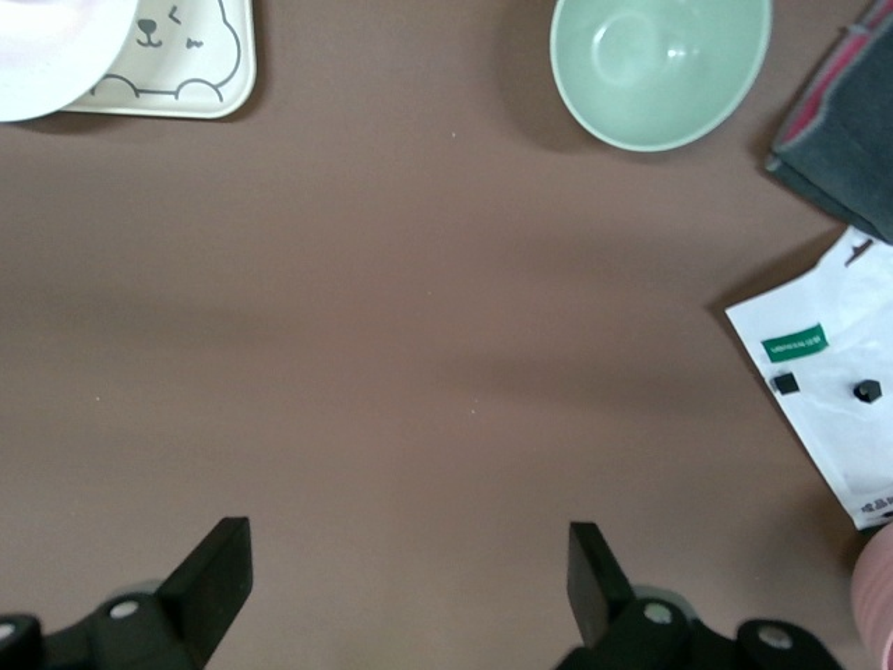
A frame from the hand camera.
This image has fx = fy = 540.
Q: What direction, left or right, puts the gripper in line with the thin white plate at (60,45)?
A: Left.
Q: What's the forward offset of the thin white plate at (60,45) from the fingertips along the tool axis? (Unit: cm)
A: 21.3 centimetres.
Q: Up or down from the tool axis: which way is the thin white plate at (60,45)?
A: Up.
